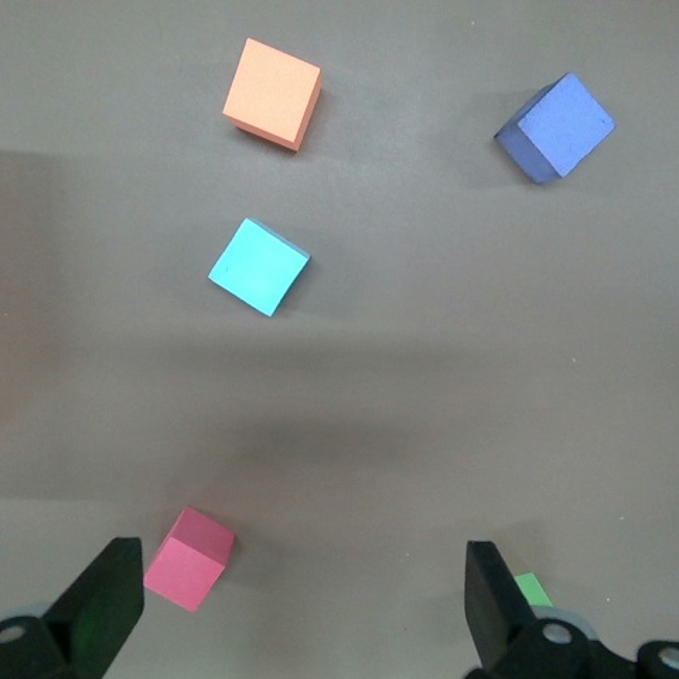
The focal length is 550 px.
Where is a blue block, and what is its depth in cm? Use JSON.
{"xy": [560, 123], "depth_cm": 43.6}
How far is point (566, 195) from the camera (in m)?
0.510
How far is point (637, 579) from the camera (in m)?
0.597
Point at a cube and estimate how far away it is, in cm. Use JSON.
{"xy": [275, 88], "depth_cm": 42.3}
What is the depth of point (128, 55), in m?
0.473
